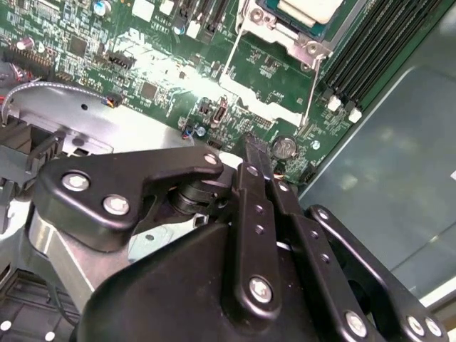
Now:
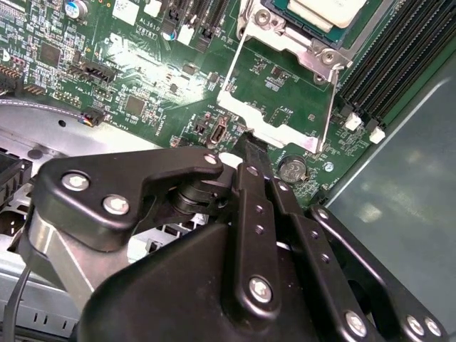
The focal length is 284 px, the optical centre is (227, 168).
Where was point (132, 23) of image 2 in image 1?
[148, 20]
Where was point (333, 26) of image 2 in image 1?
[315, 22]
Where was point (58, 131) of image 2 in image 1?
[81, 114]
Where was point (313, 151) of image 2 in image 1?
[299, 125]
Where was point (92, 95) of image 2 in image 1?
[113, 81]
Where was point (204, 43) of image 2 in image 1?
[208, 37]
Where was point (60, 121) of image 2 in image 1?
[82, 105]
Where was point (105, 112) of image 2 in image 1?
[123, 96]
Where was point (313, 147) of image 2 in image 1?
[297, 121]
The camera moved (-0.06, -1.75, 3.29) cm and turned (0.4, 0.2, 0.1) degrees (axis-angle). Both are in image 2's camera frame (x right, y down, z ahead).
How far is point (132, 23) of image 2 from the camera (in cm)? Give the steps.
Match in image 1: (148, 20)
Lens distortion: small
Without the rotation = (148, 20) rotated by (-0.4, -0.2, -0.1) degrees = (147, 23)
Shift in x = 147 − 132 = 15 px
Pixels from centre = 147 − 227 = -80 px
Depth = (focal length × move right − pixels from centre × move ahead) / shift = (284 × (-0.06) − (-80) × 3.29) / 15 = (-17.04 − (-263.2)) / 15 = 246.16 / 15 = 16.4 cm
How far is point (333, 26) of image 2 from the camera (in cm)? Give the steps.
Match in image 1: (315, 22)
Lens distortion: small
Without the rotation = (315, 22) rotated by (-0.4, -0.2, -0.1) degrees = (313, 25)
Shift in x = 313 − 333 = -20 px
Pixels from centre = 313 − 227 = 86 px
Depth = (focal length × move right − pixels from centre × move ahead) / shift = (284 × (-0.06) − 86 × 3.29) / (-20) = (-17.04 − 282.94) / (-20) = -299.98 / (-20) = 15.0 cm
